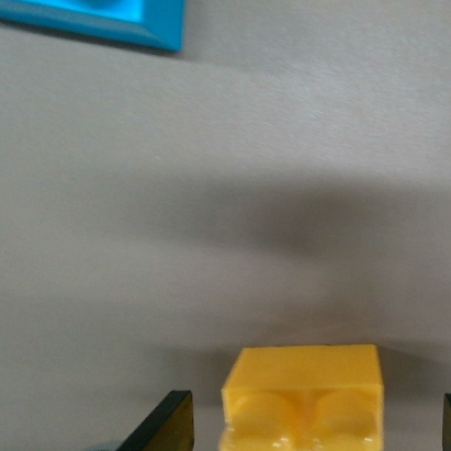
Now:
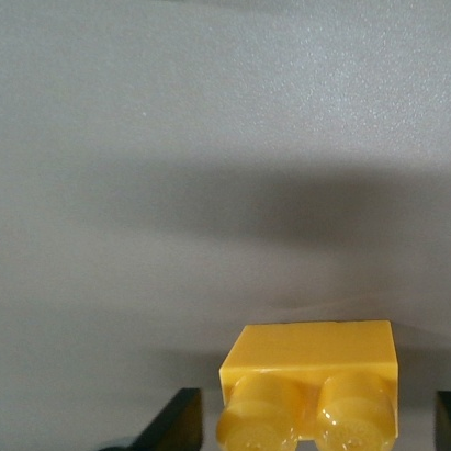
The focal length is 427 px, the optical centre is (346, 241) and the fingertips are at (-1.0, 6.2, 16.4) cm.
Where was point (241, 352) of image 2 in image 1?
[241, 374]
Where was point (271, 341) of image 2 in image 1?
[268, 364]
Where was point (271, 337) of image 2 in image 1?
[268, 360]
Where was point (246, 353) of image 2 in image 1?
[245, 375]
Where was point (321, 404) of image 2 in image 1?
[314, 421]
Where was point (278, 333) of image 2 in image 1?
[274, 355]
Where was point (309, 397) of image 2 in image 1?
[303, 414]
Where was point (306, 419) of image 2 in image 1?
[300, 434]
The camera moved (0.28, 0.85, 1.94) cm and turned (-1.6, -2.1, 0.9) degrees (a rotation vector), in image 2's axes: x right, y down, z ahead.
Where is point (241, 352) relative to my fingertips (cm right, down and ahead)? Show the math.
Same point in image 1: (241, 374)
Lens distortion: small
With the camera's turn undone = (241, 374) rotated by (1.6, 2.1, -0.9) degrees = (260, 361)
Parallax in x = 260 - 241 = 19 px
Pixels from centre = 260 - 346 = -86 px
Depth = (focal length * move right - pixels from centre * move ahead) / parallax = (427 * 0.28 - (-86) * 1.94) / 19 = (119.56 - (-166.84)) / 19 = 286.4 / 19 = 15.1 cm
Right of the camera = (x - centre x) * depth / focal length = (241 - 346) * 15.1 / 427 = -3.7 cm
Down from the camera = (y - centre y) * depth / focal length = (352 - 241) * 15.1 / 427 = 3.9 cm
Offset = (right, down, depth) - fingertips = (-3.7, 3.9, 15.1) - (-1.0, 6.2, 16.4) = (-2.7, -2.3, -1.3) cm
Is that point where the fingertips would close? no
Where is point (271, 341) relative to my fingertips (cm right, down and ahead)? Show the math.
Same point in image 1: (268, 364)
Lens distortion: small
With the camera's turn undone = (268, 364) rotated by (1.6, 2.1, -0.9) degrees = (286, 352)
Parallax in x = 286 - 271 = 15 px
Pixels from centre = 286 - 346 = -60 px
Depth = (focal length * move right - pixels from centre * move ahead) / parallax = (427 * 0.28 - (-60) * 1.94) / 15 = (119.56 - (-116.4)) / 15 = 235.96 / 15 = 15.7 cm
Right of the camera = (x - centre x) * depth / focal length = (271 - 346) * 15.7 / 427 = -2.8 cm
Down from the camera = (y - centre y) * depth / focal length = (341 - 241) * 15.7 / 427 = 3.7 cm
Offset = (right, down, depth) - fingertips = (-2.8, 3.7, 15.7) - (-1.0, 6.2, 16.4) = (-1.8, -2.5, -0.7) cm
Is that point where the fingertips would close? no
